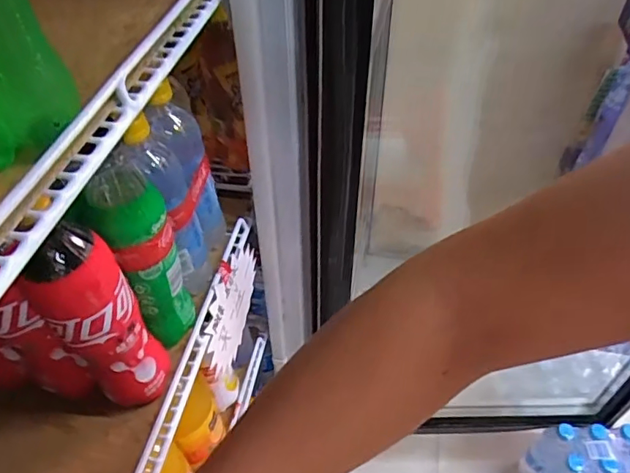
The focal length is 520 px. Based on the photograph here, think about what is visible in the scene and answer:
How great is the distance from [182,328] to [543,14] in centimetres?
101.4

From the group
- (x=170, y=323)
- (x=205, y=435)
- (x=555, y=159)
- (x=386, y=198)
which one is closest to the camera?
(x=170, y=323)

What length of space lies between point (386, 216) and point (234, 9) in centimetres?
115.9

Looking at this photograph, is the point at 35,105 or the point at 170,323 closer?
the point at 35,105

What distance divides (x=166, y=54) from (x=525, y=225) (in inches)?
10.62

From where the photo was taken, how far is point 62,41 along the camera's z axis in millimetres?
384

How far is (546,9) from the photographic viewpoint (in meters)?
1.083

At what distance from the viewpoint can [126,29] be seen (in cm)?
38.6

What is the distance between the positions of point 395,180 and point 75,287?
3.970ft

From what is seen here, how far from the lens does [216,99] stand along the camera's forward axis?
65.5 cm

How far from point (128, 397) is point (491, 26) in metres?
1.014

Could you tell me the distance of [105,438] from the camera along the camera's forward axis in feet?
1.495

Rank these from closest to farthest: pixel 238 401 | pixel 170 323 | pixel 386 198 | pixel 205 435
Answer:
pixel 170 323, pixel 205 435, pixel 238 401, pixel 386 198

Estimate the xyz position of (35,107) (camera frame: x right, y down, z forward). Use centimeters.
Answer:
(-14.3, -6.6, 26.5)

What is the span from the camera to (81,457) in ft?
1.471

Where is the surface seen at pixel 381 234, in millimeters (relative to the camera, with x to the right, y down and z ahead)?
(207, -6, 1612)

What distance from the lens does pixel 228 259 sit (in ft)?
1.958

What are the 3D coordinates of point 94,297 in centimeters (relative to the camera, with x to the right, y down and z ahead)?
(-15.7, 4.4, 37.2)

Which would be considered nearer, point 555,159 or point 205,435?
point 205,435

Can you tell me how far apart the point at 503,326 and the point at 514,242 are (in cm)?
4.0

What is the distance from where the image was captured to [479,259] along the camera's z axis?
0.838 ft

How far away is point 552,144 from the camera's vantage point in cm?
116.9

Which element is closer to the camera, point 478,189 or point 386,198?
point 478,189
